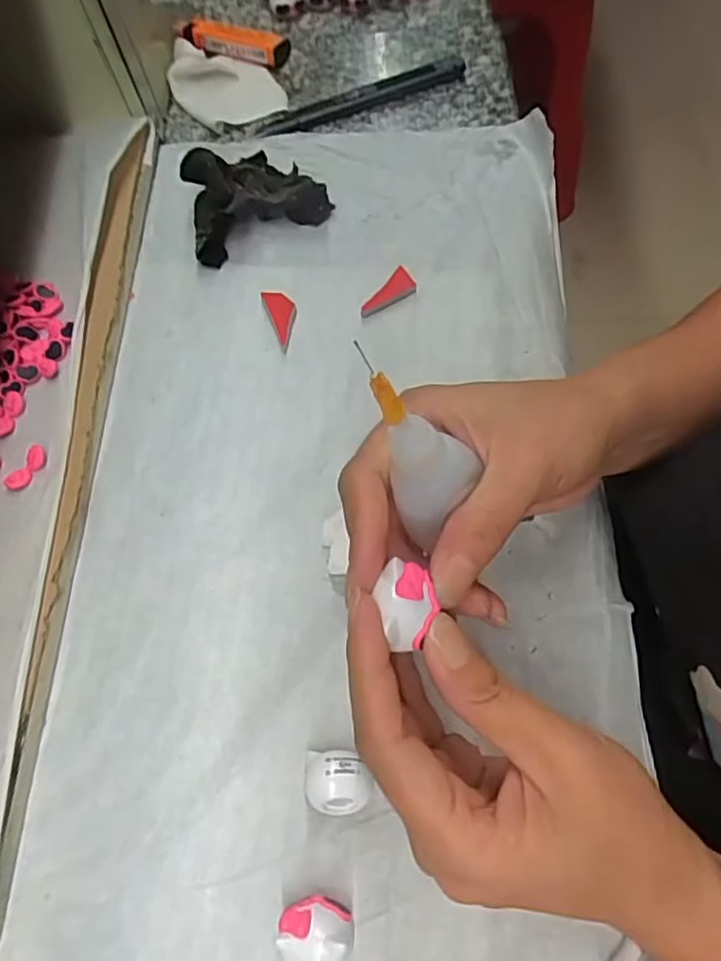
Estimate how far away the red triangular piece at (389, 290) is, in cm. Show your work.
Endpoints: (407, 270), (362, 318)
Physical size ≈ 3.5 cm
Apparent size = √((407 − 362)² + (318 − 270)²) = 66 px
Focal length ≈ 630 px
Depth = focal length × physical size ÷ apparent size = 630 × 3.5 ÷ 66 = 33.4 cm
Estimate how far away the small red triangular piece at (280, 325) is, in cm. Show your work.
Endpoints: (261, 292), (286, 351)
Physical size ≈ 3.5 cm
Apparent size = √((286 − 261)² + (351 − 292)²) = 64 px
Depth = focal length × physical size ÷ apparent size = 630 × 3.5 ÷ 64 = 34.5 cm
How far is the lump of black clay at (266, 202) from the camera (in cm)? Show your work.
Endpoints: (193, 207), (334, 207)
Physical size ≈ 8.0 cm
Apparent size = 334 − 193 = 141 px
Depth = focal length × physical size ÷ apparent size = 630 × 8.0 ÷ 141 = 35.7 cm
